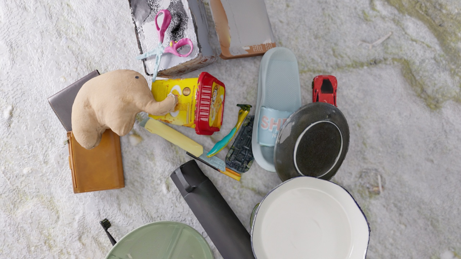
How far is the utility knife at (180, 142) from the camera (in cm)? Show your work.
Edges: (142, 120), (225, 165)
Actual size across the line of sight ~ 19.2 cm
Size in the image = sqrt((225 - 142)**2 + (165 - 120)**2) = 94 px
Focal length ~ 330 px
Distance = focal length * actual size / size in the image = 330 * 19.2 / 94 = 67.4 cm
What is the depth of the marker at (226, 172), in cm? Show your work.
Edges: (186, 152), (240, 178)
Actual size across the line of sight ~ 12.5 cm
Size in the image = sqrt((240 - 186)**2 + (178 - 152)**2) = 60 px
Distance = focal length * actual size / size in the image = 330 * 12.5 / 60 = 68.8 cm
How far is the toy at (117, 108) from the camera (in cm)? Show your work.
Edges: (79, 144), (176, 96)
Actual size across the line of sight ~ 20.0 cm
Size in the image = sqrt((176 - 79)**2 + (144 - 96)**2) = 108 px
Distance = focal length * actual size / size in the image = 330 * 20.0 / 108 = 61.1 cm
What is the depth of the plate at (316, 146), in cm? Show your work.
Edges: (317, 101), (317, 178)
Actual size across the line of sight ~ 14.4 cm
Size in the image = 178 - 101 = 77 px
Distance = focal length * actual size / size in the image = 330 * 14.4 / 77 = 61.7 cm
